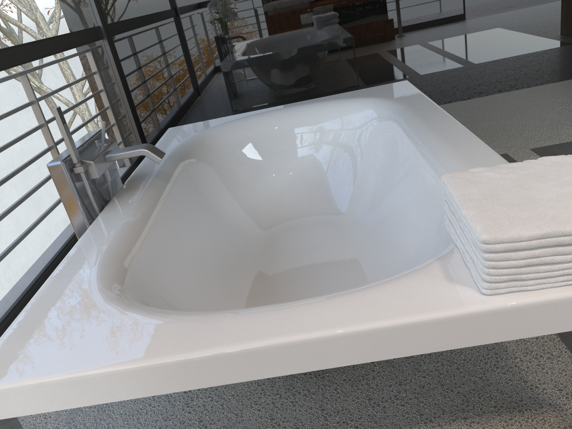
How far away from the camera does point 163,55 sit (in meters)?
3.72

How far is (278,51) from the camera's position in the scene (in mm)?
3702

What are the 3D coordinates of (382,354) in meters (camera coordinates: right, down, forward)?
(0.18, 0.27, 0.93)

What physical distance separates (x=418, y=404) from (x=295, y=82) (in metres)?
2.89

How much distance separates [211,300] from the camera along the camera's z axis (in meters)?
1.74

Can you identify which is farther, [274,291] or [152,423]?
[274,291]

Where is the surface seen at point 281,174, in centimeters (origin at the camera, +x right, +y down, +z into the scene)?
(-2, -18, 258)

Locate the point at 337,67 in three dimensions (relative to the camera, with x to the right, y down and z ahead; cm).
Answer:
(39, -107, 375)

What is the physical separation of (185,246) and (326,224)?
78 centimetres

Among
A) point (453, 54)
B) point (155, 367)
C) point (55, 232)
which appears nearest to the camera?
point (155, 367)

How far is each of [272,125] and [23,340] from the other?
1.71m

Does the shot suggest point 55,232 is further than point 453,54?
No

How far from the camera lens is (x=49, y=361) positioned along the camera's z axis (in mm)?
1008

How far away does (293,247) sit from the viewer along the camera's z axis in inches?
87.7

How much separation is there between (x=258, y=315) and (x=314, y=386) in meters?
0.59

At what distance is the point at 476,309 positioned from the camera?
0.89m

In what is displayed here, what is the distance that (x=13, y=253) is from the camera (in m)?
3.03

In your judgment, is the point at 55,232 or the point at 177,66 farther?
the point at 177,66

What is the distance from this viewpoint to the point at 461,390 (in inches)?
53.6

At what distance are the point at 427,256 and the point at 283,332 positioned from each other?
732mm

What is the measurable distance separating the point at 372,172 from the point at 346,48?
1.72 meters

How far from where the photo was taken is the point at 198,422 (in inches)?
57.0

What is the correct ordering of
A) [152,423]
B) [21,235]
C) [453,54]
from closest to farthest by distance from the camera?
[152,423] → [453,54] → [21,235]
